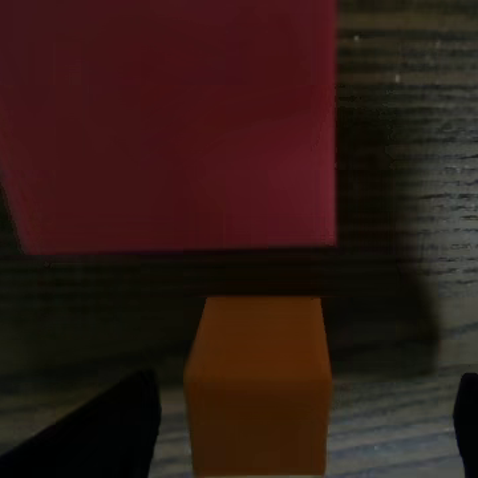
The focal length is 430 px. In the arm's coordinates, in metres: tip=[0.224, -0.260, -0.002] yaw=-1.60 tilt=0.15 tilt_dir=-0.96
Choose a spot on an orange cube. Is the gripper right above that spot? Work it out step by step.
Orange cube: pixel (258, 398)
Going straight down, the gripper lands at: (302, 399)
Offset right in the image ≈ -0.008 m
Offset up in the image ≈ 0.017 m
Image right, in the arm's axes = (cos(yaw), sin(yaw)) = (cos(-1.60), sin(-1.60)) = (-0.029, -1.000)
Image up, in the arm's axes = (-sin(yaw), cos(yaw)) = (1.000, -0.029)
Move = offset right × image right + offset up × image up = -0.008 × (-0.029, -1.000) + 0.017 × (1.000, -0.029) = (0.017, 0.008) m
New position = tip + move = (0.224, -0.260) + (0.017, 0.008) = (0.241, -0.252) m
Distance to move = √(0.017² + 0.008²) = 0.019 m
Lined up (within 0.02 m)? 0.019 < 0.02, so yes
